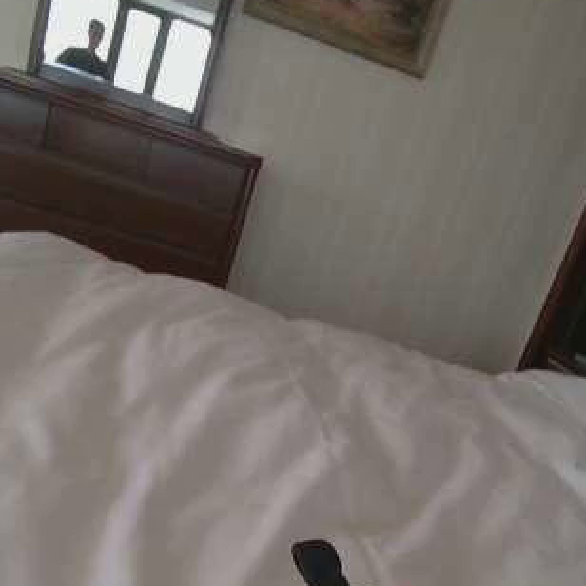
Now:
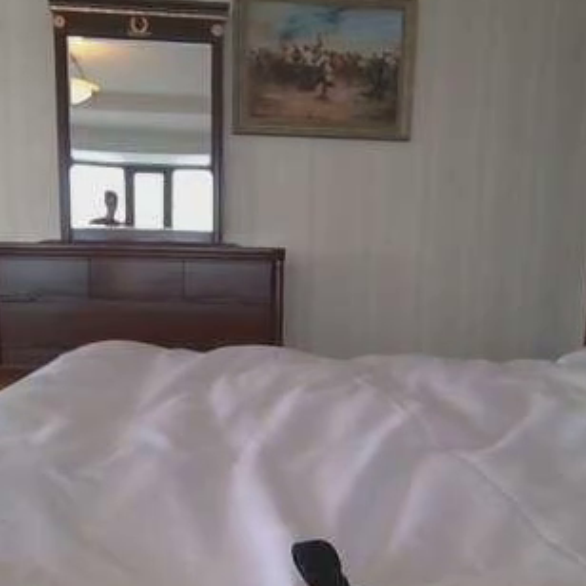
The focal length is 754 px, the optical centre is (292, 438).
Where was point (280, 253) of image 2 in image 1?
[257, 162]
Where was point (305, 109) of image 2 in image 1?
[326, 9]
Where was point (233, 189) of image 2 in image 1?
[226, 74]
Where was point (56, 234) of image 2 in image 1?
[21, 63]
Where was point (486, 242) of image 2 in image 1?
[466, 209]
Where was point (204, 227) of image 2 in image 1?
[186, 104]
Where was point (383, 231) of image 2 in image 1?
[369, 166]
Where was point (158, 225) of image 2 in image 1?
[140, 83]
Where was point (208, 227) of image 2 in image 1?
[190, 105]
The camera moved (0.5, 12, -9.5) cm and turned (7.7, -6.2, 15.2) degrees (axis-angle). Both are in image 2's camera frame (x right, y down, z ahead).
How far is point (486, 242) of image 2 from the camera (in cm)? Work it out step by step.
Same point in image 1: (466, 209)
Lens distortion: small
Without the rotation = (466, 209) rotated by (-7.7, 6.2, -15.2) degrees = (493, 263)
Shift in y = 263 - 242 = 21 px
Pixels from centre = 263 - 438 = -175 px
Depth = (focal length * move down - pixels from centre * move ahead) / shift = (754 * 12 - (-175) * (-9.5)) / 21 = (9048 - 1662.5) / 21 = 7385.5 / 21 = 351.7 cm
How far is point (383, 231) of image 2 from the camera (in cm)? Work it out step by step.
Same point in image 1: (369, 166)
Lens distortion: small
Without the rotation = (369, 166) rotated by (-7.7, 6.2, -15.2) degrees = (388, 252)
Shift in y = 252 - 231 = 21 px
Pixels from centre = 252 - 438 = -186 px
Depth = (focal length * move down - pixels from centre * move ahead) / shift = (754 * 12 - (-186) * (-9.5)) / 21 = (9048 - 1767) / 21 = 7281 / 21 = 346.7 cm
